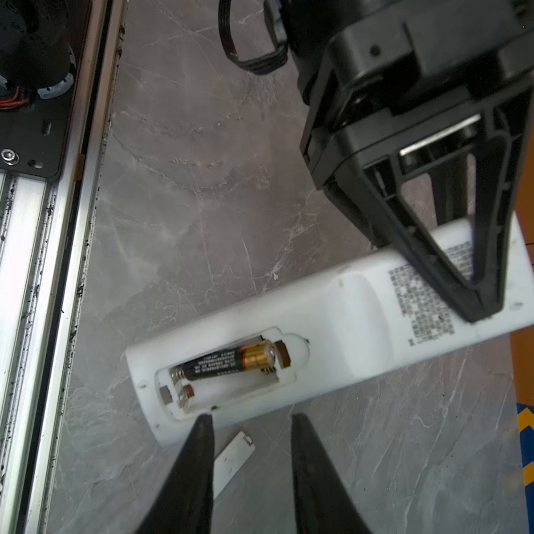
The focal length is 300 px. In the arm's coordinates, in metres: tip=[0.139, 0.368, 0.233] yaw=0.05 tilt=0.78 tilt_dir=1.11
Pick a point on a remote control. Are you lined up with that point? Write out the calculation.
Remote control: at (358, 324)
Spot straight below the gripper: (207, 395)
Gap right in the picture ≈ 0.052 m
Gap up in the picture ≈ 0.030 m
Picture right, in the arm's axes = (cos(yaw), sin(yaw)) = (cos(0.05), sin(0.05)) = (0.999, 0.050)
Picture up, in the arm's axes = (-sin(yaw), cos(yaw)) = (-0.050, 0.999)
Move = gap right × picture right + gap up × picture up = 0.052 × (0.999, 0.050) + 0.030 × (-0.050, 0.999) = (0.050, 0.033) m
Goal = tip + move = (0.139, 0.368) + (0.050, 0.033) = (0.189, 0.401) m
Distance to move = √(0.050² + 0.033²) = 0.060 m
Lined up (within 0.02 m)? 0.060 ≥ 0.02, so no
